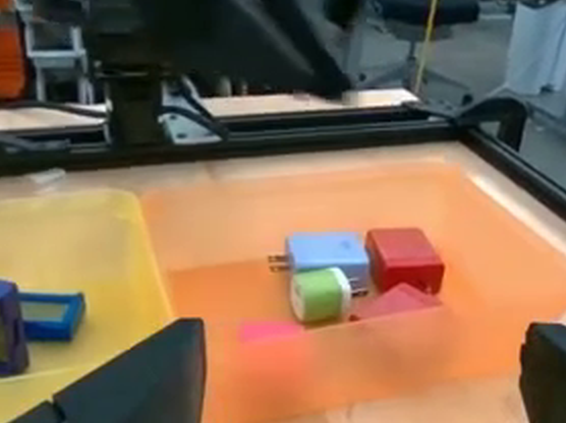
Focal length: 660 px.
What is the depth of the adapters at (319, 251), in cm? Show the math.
True size ≈ 6.5 cm
Edge pixels: (285, 241), (369, 267)
Size in pixels = √((369 - 285)² + (267 - 241)²) = 88 px
Depth = focal length × true size / size in pixels = 660 × 6.5 / 88 = 48.8 cm
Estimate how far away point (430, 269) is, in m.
0.480
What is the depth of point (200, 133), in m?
0.681
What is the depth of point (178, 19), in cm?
26.8
